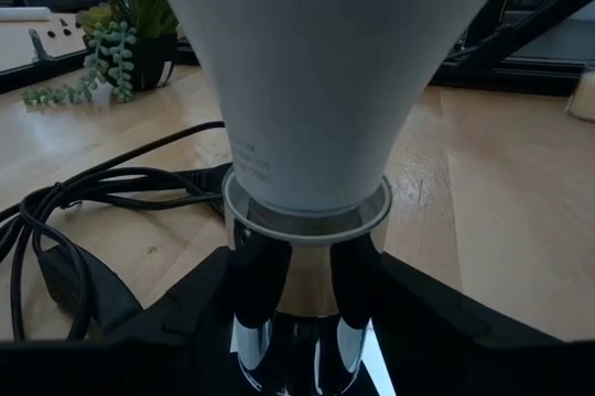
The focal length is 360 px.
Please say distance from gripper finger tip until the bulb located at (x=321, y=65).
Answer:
2.8 in in a straight line.
